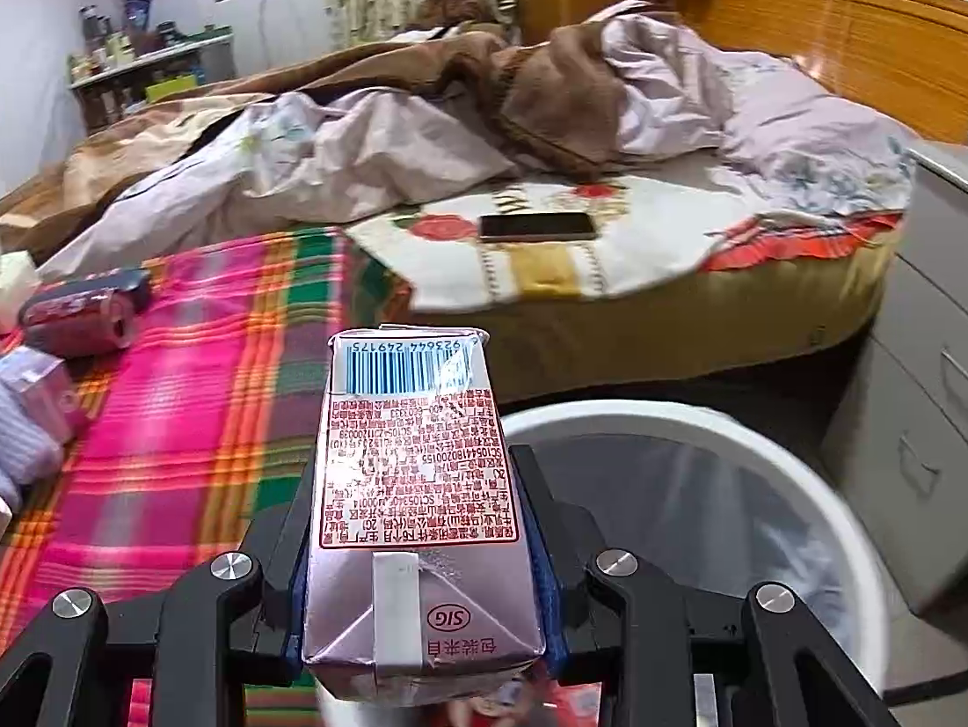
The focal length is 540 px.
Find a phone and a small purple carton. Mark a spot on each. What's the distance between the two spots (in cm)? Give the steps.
Phone: at (498, 227), depth ~ 71.9 cm
Small purple carton: at (419, 589), depth ~ 7.5 cm
Gap across the image ~ 21.1 cm
Depth gap = 71.9 - 7.5 = 64.4 cm
Total distance = sqrt(gap across the image**2 + depth gap**2) = sqrt(21.1**2 + 64.4**2) = 67.8 cm
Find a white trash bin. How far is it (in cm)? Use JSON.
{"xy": [679, 485], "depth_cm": 26.1}
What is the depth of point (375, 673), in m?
0.07
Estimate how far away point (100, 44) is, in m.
2.09
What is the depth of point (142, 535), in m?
0.24
